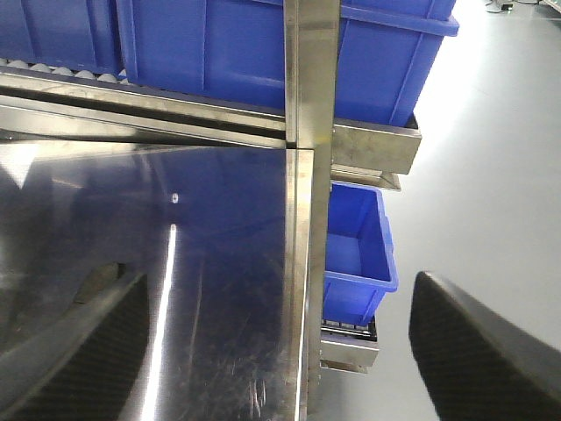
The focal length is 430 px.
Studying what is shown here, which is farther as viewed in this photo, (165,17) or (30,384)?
(165,17)

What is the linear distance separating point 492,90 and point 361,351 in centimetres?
198.7

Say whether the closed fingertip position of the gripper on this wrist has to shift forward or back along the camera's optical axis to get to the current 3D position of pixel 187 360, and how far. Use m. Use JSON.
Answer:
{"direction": "forward", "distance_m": 0.231}

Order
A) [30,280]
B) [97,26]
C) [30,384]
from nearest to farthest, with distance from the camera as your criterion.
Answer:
[30,384] → [30,280] → [97,26]

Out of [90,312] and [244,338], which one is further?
[244,338]

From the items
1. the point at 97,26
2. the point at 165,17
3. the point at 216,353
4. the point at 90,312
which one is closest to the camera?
the point at 90,312

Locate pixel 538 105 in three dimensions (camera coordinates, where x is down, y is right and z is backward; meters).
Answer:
(-0.478, 1.359, -2.295)

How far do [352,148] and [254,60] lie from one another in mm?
193

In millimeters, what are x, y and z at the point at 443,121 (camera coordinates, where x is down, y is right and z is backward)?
(-378, 825, -2189)

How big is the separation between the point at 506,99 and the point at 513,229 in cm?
108.3

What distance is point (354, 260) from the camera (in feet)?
3.975

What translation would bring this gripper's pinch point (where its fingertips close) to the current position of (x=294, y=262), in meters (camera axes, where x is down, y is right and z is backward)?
(0.036, 0.015, -0.313)

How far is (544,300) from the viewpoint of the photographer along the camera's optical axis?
1.335m

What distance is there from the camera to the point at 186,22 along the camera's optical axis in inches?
23.75

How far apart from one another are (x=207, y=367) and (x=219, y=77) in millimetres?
438

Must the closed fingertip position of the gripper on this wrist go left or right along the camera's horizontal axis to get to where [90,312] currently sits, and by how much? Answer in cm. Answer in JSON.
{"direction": "left", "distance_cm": 4.8}

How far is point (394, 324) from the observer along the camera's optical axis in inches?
49.82

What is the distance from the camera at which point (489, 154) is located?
6.399 ft

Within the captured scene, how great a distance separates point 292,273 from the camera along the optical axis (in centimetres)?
42.2

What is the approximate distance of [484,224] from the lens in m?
1.602

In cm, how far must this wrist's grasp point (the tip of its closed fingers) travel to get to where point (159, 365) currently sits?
26.8

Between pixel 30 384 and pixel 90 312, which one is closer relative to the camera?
pixel 30 384

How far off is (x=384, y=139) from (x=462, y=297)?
529 mm

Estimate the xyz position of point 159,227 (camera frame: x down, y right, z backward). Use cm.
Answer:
(3.4, -13.3, -47.9)

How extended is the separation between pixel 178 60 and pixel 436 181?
141.8cm

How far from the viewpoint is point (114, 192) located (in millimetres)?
530

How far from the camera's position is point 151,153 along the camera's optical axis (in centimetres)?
59.7
